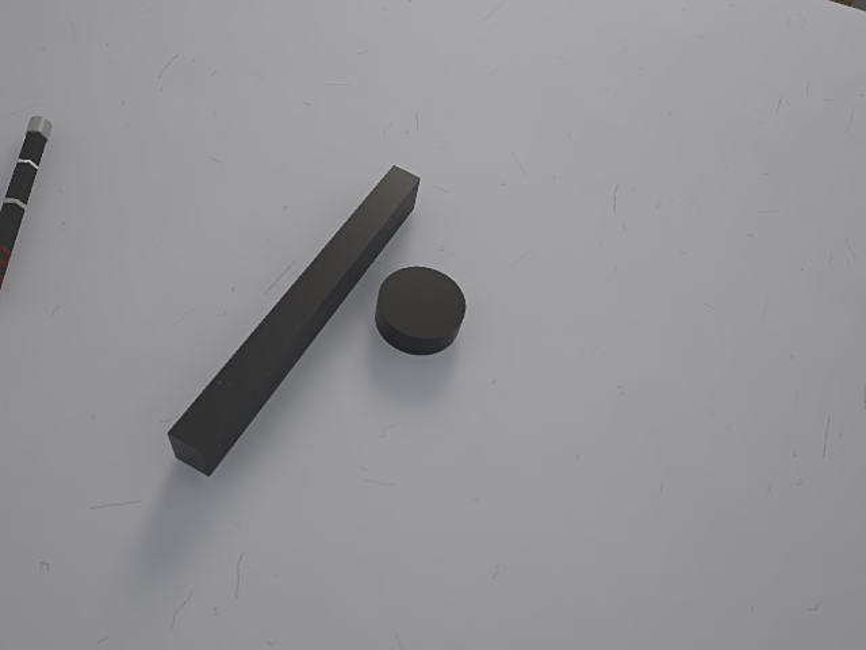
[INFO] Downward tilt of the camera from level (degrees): 54 degrees
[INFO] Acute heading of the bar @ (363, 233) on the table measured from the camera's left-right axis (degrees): 64 degrees
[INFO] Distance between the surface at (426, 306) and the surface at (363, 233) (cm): 4.8 cm
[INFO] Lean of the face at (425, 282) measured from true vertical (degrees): 90 degrees
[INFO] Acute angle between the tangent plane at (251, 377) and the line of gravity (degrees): 89 degrees
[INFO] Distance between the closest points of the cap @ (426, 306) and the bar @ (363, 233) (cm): 1.5 cm
